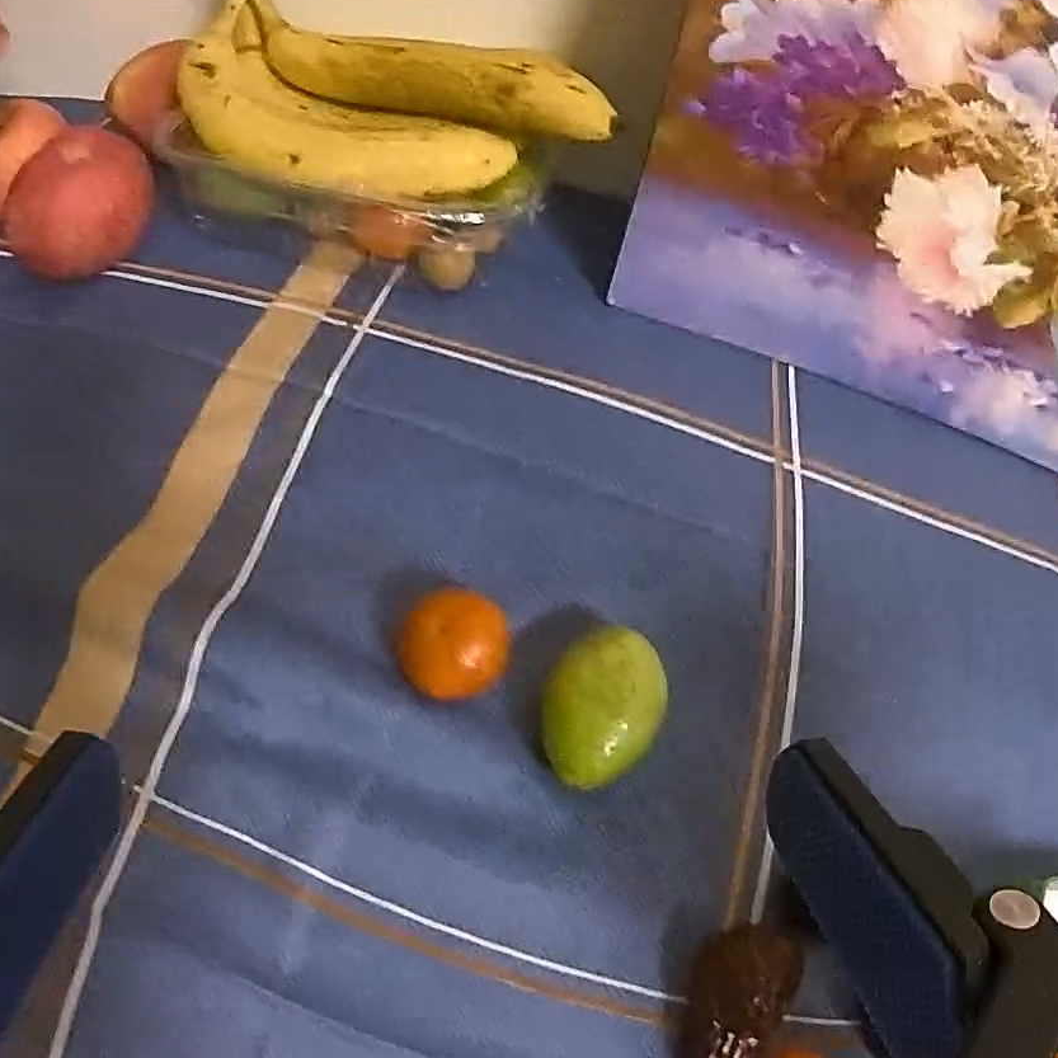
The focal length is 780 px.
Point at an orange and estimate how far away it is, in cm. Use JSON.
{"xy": [456, 633], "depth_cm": 23.5}
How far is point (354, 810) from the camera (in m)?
0.223
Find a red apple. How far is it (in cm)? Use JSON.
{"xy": [75, 214], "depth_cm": 30.9}
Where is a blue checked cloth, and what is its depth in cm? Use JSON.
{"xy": [357, 1005], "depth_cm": 19.0}
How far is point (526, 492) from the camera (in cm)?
29.3
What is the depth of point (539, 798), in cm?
23.1
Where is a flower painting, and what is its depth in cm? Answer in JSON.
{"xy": [1048, 127], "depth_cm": 23.5}
